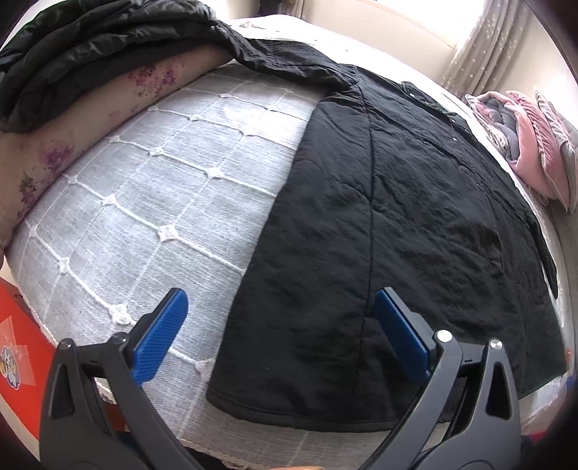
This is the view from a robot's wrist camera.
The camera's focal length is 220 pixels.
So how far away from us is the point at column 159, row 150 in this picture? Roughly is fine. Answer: 17 cm
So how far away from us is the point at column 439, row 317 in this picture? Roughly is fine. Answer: 13 cm
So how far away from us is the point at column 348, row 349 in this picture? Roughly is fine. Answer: 10 cm
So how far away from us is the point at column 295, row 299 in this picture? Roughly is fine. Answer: 11 cm
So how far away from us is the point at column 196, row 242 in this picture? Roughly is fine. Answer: 14 cm
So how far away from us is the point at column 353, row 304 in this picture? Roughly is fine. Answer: 12 cm
